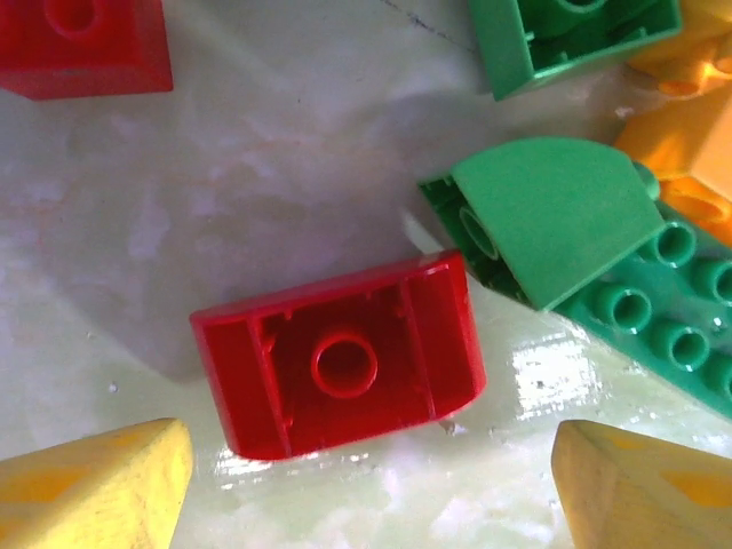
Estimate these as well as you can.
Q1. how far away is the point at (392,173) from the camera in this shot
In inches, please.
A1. 4.2

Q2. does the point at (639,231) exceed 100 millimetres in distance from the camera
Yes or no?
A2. no

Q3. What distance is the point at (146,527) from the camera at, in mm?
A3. 78

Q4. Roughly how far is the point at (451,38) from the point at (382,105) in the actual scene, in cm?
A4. 2.2

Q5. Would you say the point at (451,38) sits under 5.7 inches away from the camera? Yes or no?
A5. yes

